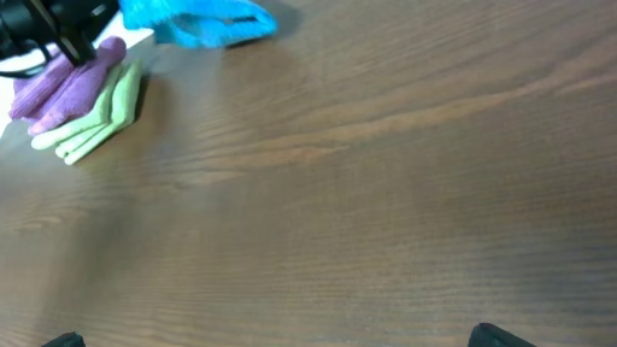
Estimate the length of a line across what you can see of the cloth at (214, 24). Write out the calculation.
Physical span ~ 15.7 cm
Endpoints: (124, 24), (276, 24)
Span in the image = 276 - 124 = 152 px
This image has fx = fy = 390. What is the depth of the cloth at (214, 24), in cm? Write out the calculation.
Depth = focal length * physical span / span in the image = 390 * 15.7 / 152 = 40.3 cm
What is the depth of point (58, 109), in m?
0.555
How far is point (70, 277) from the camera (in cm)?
48.2
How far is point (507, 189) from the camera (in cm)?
23.1
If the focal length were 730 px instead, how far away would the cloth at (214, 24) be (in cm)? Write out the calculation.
Depth = focal length * physical span / span in the image = 730 * 15.7 / 152 = 75.4 cm
